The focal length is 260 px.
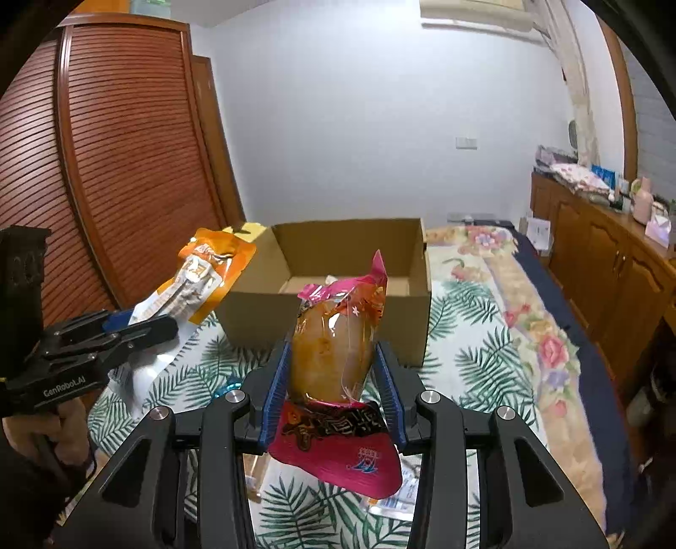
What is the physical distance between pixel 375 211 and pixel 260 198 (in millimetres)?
1044

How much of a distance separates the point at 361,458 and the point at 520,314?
33.36 inches

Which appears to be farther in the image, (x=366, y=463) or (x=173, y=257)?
(x=173, y=257)

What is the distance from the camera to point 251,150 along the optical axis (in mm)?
1993

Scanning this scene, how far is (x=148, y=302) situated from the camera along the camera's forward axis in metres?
0.17

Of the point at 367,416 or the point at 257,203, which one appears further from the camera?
the point at 257,203

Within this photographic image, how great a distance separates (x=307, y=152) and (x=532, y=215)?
1.94 m

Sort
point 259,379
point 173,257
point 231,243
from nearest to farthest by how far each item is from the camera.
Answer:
point 259,379 → point 231,243 → point 173,257

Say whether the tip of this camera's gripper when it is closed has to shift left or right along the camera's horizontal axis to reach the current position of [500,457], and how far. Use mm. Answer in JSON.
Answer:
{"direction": "right", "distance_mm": 45}

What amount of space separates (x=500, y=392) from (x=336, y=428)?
27.3 cm

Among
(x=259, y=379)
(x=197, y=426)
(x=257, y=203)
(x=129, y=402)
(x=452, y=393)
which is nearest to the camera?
(x=197, y=426)

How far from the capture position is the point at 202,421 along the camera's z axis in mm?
63

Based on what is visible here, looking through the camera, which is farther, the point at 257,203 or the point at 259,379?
the point at 257,203

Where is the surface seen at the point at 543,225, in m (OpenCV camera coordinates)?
(1.558, -0.400, 1.411)

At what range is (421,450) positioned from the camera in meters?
0.06

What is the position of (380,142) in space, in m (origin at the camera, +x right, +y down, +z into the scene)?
(0.378, -1.048, 1.755)

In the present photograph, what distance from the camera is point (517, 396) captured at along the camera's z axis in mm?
242

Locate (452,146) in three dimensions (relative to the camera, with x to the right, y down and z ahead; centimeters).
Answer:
(92.2, -101.4, 163.0)

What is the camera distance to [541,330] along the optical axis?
0.60 m

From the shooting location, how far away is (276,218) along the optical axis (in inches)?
91.58

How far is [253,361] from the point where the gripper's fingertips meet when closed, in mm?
294

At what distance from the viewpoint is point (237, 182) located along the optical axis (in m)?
2.20

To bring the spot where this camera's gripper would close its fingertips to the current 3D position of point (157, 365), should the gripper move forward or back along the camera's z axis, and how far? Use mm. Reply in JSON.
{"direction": "forward", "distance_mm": 19}

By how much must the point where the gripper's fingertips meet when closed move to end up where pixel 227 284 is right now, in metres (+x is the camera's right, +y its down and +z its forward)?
(-0.080, -0.034, 0.057)

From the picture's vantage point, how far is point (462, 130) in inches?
60.55

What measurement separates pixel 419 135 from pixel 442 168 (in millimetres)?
315

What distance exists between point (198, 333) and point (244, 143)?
2.06 metres
